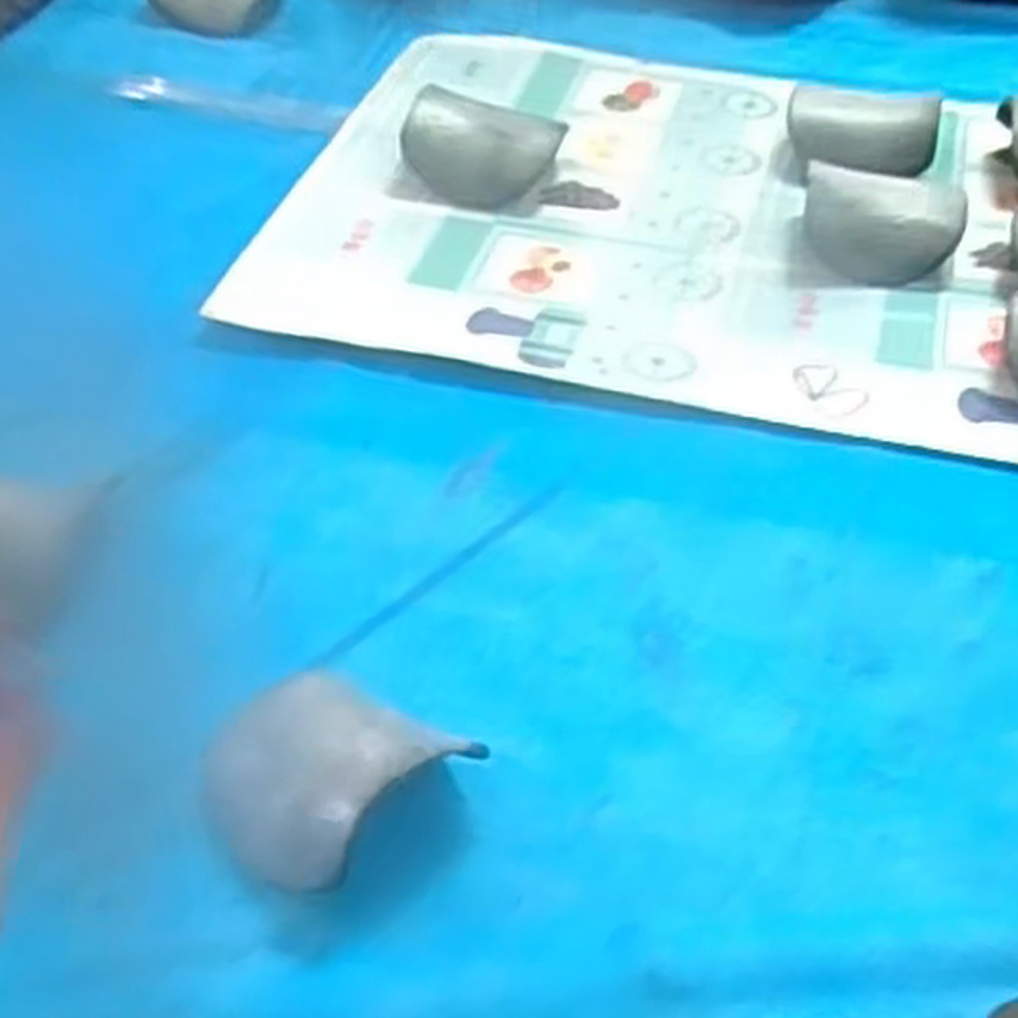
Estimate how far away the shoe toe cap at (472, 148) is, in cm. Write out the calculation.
Edge pixels: (400, 128), (551, 172)
Real span ≈ 9.5 cm
Span in the image = √((551 − 400)² + (172 − 128)²) = 157 px
Focal length ≈ 1300 px
Distance = focal length × real span ÷ span in the image = 1300 × 9.5 ÷ 157 = 78.7 cm
